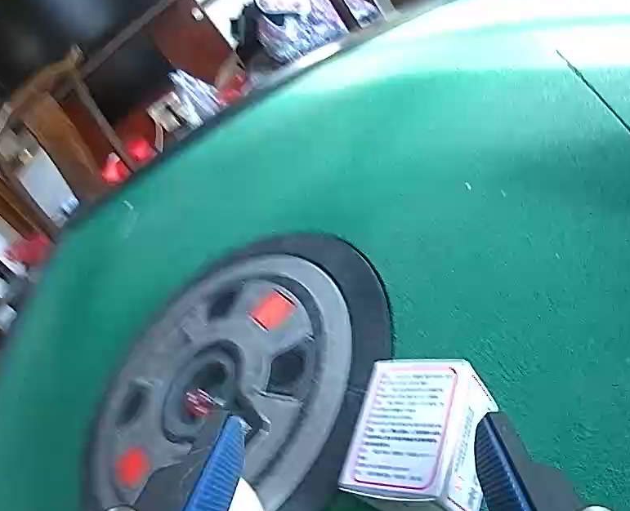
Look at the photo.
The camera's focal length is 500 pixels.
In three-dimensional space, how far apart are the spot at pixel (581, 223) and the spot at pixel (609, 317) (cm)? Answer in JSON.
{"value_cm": 5.3}
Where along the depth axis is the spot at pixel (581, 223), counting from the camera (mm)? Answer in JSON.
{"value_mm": 202}
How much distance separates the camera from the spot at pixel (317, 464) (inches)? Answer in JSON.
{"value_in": 7.8}
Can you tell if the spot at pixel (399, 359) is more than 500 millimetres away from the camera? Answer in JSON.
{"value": false}
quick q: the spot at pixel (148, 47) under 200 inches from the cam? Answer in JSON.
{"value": true}
